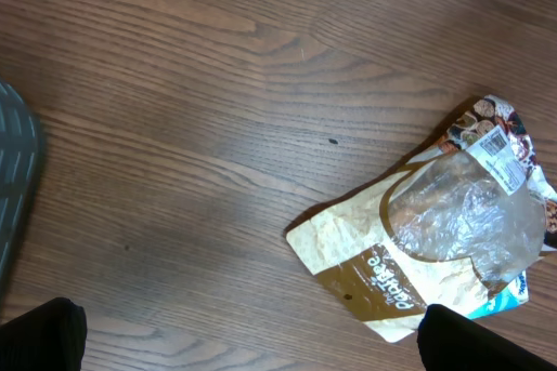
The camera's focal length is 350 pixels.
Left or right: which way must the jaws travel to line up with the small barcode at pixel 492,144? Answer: I'm going with right.
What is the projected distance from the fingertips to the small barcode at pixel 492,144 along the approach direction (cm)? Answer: It's 20.6 cm.
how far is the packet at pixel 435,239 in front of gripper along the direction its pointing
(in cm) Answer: 16.6 cm forward.
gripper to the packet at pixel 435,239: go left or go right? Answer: I'm going with right.
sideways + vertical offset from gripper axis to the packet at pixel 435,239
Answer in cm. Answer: You'd move 14.8 cm right and 8.2 cm down.
